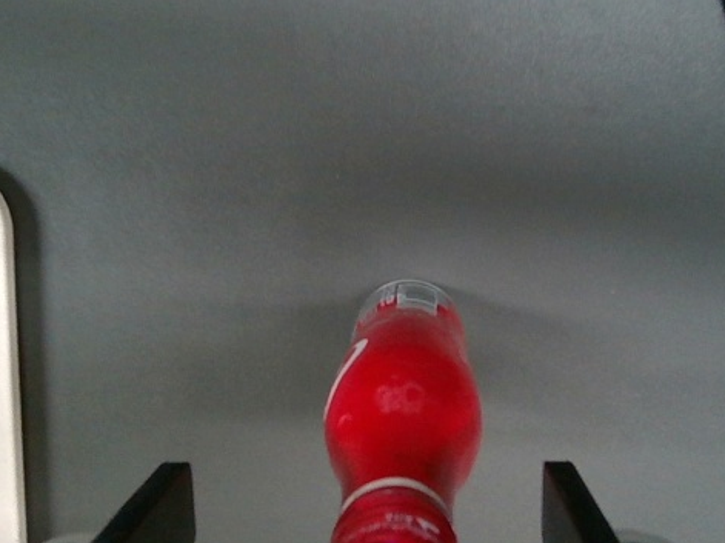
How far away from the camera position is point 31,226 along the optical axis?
300 millimetres

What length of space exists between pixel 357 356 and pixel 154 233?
15.5cm

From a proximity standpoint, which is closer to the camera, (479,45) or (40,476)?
(479,45)

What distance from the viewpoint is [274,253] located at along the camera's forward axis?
29.2 centimetres

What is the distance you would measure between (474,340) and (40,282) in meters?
0.218

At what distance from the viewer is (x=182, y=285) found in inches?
11.76

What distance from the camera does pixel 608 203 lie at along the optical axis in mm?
275

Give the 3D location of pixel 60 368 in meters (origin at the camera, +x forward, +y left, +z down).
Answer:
(0.312, 0.154, 0.050)

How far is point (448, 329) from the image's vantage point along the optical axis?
229 mm

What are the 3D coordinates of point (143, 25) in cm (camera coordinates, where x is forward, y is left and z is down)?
(27.8, 10.1, -11.4)

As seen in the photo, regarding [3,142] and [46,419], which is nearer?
[3,142]

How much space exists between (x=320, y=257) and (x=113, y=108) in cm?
12.1

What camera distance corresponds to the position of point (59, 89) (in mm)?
287

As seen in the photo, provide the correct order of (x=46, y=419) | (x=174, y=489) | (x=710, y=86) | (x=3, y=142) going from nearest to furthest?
(x=174, y=489)
(x=710, y=86)
(x=3, y=142)
(x=46, y=419)

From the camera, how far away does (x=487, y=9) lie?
26.5 cm

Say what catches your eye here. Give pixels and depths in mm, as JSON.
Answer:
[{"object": "bottle", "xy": [402, 479], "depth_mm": 133}]

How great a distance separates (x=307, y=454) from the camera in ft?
1.016

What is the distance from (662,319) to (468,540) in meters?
0.153
